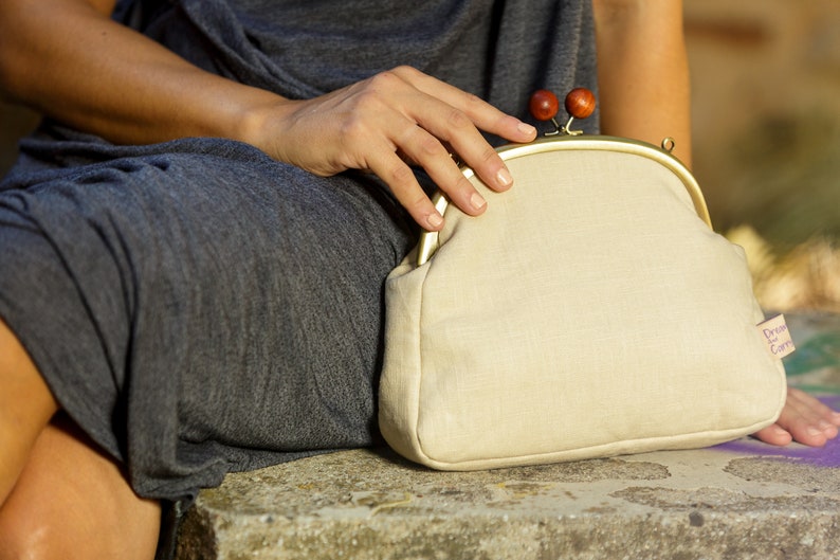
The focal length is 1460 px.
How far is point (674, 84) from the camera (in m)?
1.092
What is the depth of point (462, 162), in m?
0.896
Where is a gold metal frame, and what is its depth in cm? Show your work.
Pixel: (580, 144)
Endpoints: (432, 199), (677, 159)
Size in the image = √((677 − 432)² + (199 − 159)²) = 248 px
Physical size ≈ 15.3 cm
Distance = focal length × physical size ÷ size in the image = 1460 × 15.3 ÷ 248 = 90.1 cm
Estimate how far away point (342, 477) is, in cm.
88.7
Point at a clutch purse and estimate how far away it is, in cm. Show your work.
Pixel: (576, 318)
Endpoints: (385, 356), (750, 280)
Size in the image = √((750 − 385)² + (356 − 280)²) = 373 px
Physical size ≈ 22.0 cm
Distance = focal length × physical size ÷ size in the image = 1460 × 22.0 ÷ 373 = 86.1 cm
